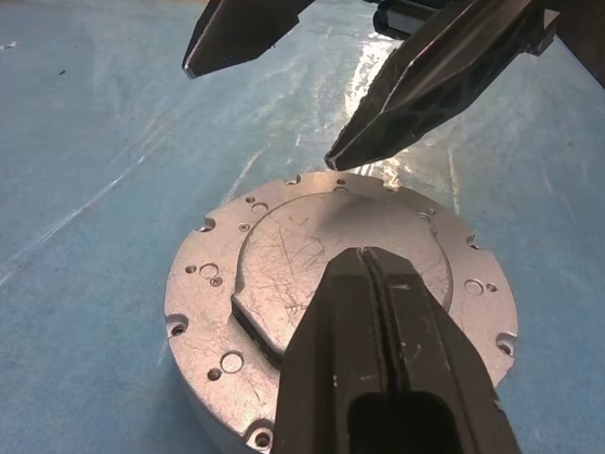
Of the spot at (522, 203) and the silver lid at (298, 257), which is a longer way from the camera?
the spot at (522, 203)
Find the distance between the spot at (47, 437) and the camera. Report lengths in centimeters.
about 12.3 centimeters
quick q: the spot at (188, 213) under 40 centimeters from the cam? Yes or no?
yes
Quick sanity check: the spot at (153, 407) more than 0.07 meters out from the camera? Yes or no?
yes
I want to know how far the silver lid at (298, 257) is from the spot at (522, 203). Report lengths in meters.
about 0.148 meters
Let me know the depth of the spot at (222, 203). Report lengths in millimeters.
about 203 millimeters
